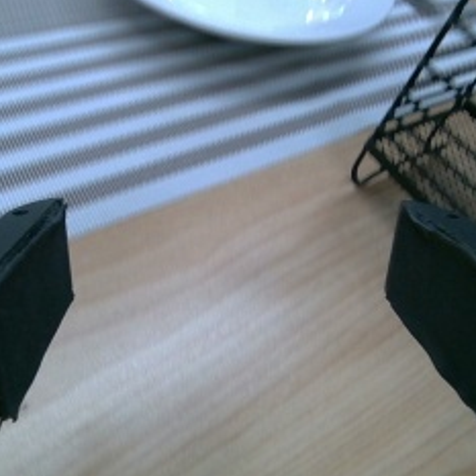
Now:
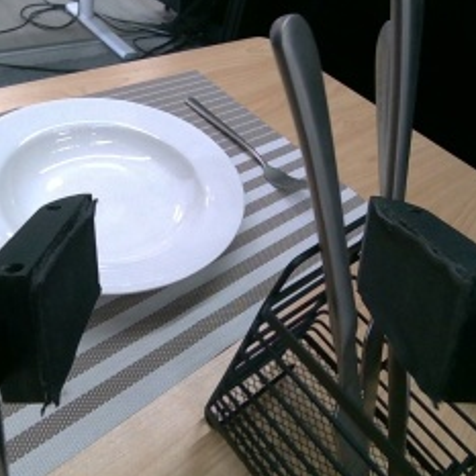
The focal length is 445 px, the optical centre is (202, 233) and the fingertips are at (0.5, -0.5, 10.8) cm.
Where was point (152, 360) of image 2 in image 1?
[285, 125]
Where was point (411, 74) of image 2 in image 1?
out of view
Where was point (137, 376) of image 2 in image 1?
[274, 135]
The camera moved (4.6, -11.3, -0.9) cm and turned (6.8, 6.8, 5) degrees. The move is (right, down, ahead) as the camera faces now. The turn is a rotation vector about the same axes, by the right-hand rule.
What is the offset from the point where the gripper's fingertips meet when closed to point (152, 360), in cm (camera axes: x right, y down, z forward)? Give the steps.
In image 1: (285, 125)
Lens distortion: small
With the camera's turn undone = (285, 125) rotated by (-6.8, -6.8, -5) degrees = (223, 176)
Shift in y = 176 - 360 = -184 px
Pixels from centre = 176 - 233 = -57 px
Depth = (focal length * move down - pixels from centre * move ahead) / shift = (445 * (-11.3) - (-57) * (-0.9)) / (-184) = (-5028.5 - 51.3) / (-184) = -5079.8 / (-184) = 27.6 cm
Right of the camera = (x - centre x) * depth / focal length = (152 - 202) * 27.6 / 445 = -3.1 cm
Down from the camera = (y - centre y) * depth / focal length = (360 - 233) * 27.6 / 445 = 7.9 cm
Offset = (right, down, depth) - fingertips = (-3.1, 7.9, 27.6) - (0.5, -0.5, 10.8) = (-3.6, 8.4, 16.8) cm
Between the fingers? no
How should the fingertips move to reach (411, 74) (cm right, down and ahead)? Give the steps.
In image 1: out of view, so can't triangulate
Depth by eye ~ 14.9 cm
Right of the camera = (x - centre x) * depth / focal length = (411 - 202) * 14.9 / 445 = 7.0 cm
Down from the camera = (y - centre y) * depth / focal length = (74 - 233) * 14.9 / 445 = -5.3 cm
Offset = (right, down, depth) - fingertips = (7.0, -5.3, 14.9) - (0.5, -0.5, 10.8) = (6.5, -4.8, 4.1) cm
Between the fingers? no
